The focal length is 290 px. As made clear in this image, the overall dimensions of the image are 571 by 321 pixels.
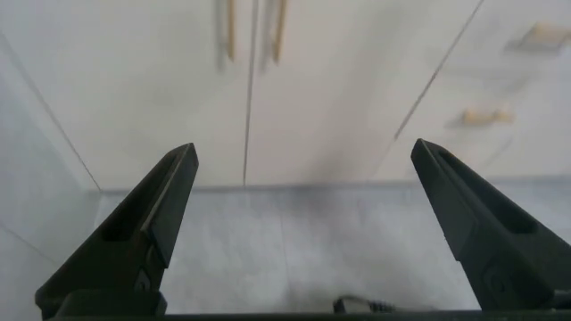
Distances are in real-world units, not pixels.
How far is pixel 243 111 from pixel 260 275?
1.577 ft

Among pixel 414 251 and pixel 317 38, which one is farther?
pixel 414 251

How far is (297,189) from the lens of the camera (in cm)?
103.6

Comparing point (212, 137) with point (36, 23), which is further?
point (212, 137)

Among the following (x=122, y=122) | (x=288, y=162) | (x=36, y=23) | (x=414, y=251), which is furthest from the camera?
(x=414, y=251)

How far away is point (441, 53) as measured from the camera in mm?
590

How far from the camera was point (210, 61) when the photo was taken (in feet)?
1.737

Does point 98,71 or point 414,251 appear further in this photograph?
point 414,251

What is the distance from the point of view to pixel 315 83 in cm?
60.2

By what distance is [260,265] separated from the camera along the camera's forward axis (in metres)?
0.853

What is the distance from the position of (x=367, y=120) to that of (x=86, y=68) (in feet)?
1.961

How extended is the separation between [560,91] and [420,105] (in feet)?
1.327

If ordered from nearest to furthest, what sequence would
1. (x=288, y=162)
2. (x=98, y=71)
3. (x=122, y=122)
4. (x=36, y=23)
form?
1. (x=36, y=23)
2. (x=98, y=71)
3. (x=122, y=122)
4. (x=288, y=162)

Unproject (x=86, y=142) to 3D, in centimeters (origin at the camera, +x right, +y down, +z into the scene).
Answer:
(-44.0, -5.2, 64.2)

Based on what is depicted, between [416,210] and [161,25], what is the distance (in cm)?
99.1

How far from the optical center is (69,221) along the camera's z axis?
0.706 m

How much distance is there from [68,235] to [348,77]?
0.759 meters

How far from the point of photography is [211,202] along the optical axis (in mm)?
951

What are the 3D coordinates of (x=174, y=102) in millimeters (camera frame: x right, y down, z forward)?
(-222, -129, 589)

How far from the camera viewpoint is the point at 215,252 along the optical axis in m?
0.854

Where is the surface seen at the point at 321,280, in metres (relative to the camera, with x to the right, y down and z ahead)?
(0.113, 0.339, 0.850)

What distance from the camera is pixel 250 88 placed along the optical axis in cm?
59.0

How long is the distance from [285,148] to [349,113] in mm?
185
